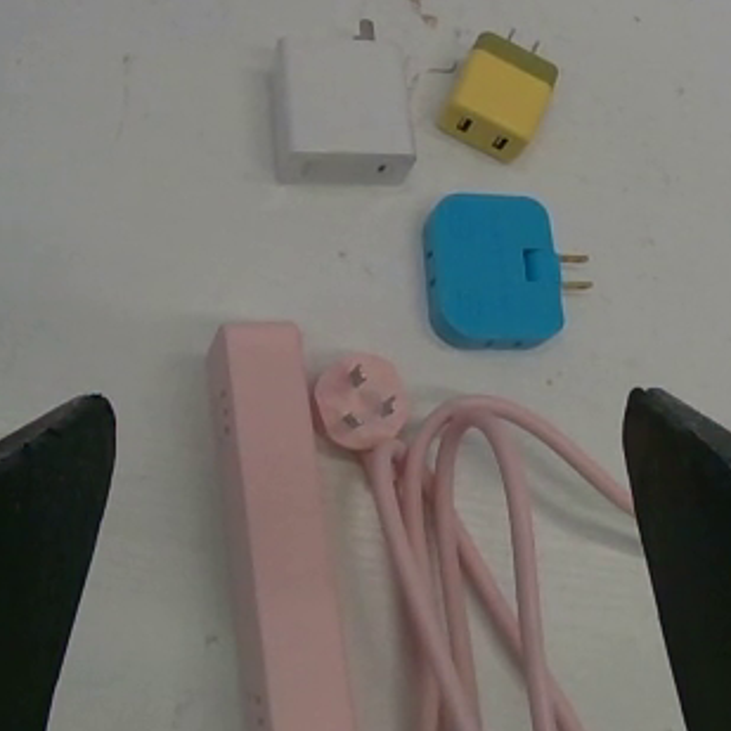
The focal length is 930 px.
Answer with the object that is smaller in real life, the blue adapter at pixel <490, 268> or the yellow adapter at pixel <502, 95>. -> the yellow adapter
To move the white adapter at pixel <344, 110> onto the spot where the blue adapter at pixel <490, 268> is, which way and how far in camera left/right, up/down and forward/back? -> 0.060 meters right, 0.065 meters down and 0.002 meters forward
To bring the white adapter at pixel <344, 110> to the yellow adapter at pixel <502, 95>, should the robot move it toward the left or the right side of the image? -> right
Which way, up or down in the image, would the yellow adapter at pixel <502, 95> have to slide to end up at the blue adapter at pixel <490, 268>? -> down
